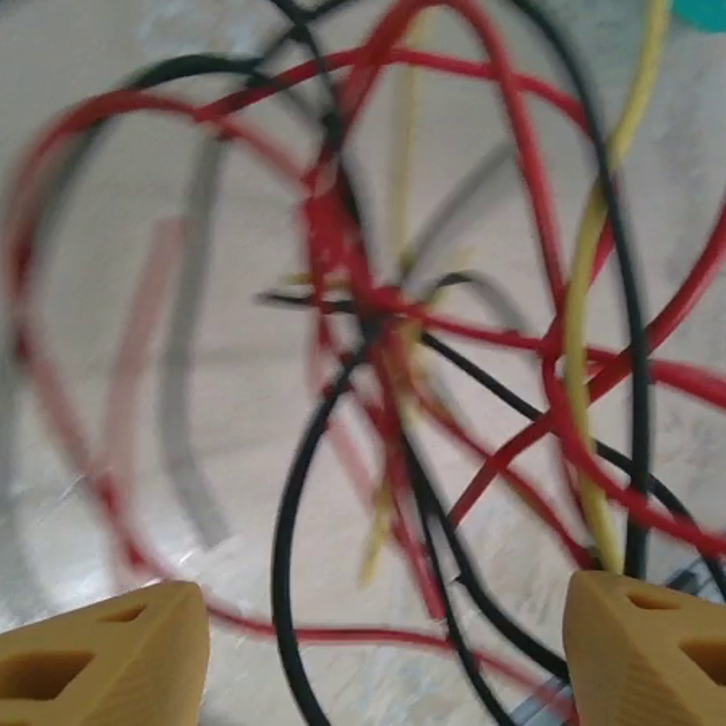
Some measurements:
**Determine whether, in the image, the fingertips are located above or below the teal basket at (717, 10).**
below

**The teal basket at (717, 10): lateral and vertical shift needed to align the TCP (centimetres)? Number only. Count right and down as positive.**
[21.1, -10.4]

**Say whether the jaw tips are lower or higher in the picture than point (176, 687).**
higher

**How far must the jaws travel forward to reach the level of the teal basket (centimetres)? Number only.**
38.3

